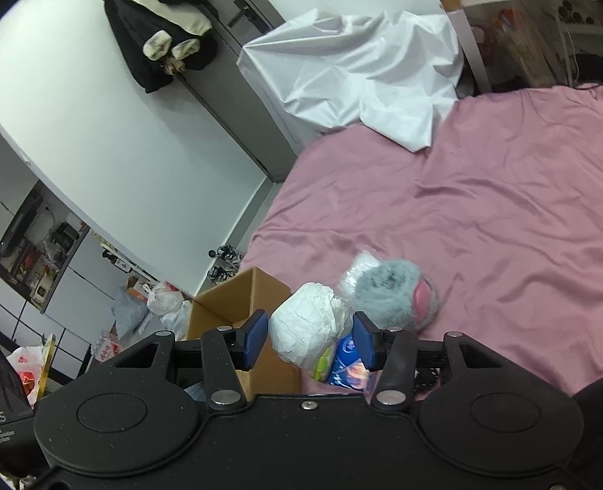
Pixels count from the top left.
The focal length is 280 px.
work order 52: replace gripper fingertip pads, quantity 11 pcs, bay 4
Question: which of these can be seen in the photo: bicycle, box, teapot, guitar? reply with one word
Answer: box

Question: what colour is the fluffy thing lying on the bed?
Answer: mostly grey, with some pink

Question: Please report the distance between the lens and the spot at pixel [364, 214].
Answer: 45 cm

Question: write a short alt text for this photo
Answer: a black gripper with blue tips reaches toward a few small items at the edge of a bed.

Question: Estimate the distance from the camera to the spot at pixel [184, 78].
Answer: 127 cm

Question: Where along the depth axis is the spot at pixel [441, 178], counting from the camera?
Answer: 39 cm

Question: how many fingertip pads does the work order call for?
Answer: 11 pcs

